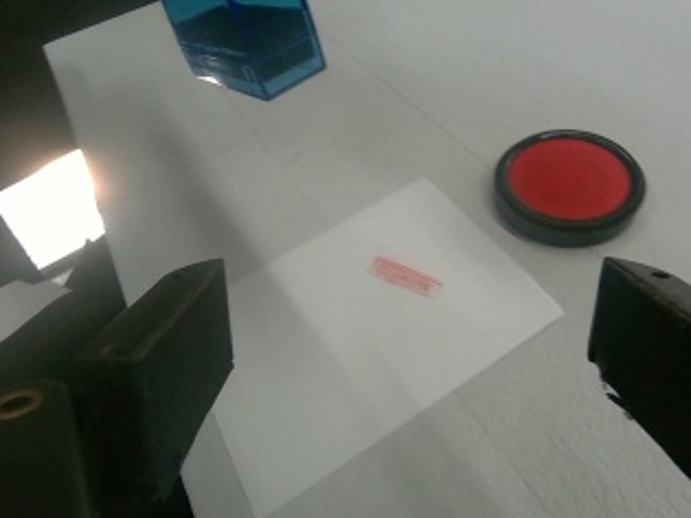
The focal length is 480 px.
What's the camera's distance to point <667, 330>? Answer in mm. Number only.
73
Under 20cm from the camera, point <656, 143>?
No.
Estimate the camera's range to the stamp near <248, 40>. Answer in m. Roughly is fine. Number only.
0.13
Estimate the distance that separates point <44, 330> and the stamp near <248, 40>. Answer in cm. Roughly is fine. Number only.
20
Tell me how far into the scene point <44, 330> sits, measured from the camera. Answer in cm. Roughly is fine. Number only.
25
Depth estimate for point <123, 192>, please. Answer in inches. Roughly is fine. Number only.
12
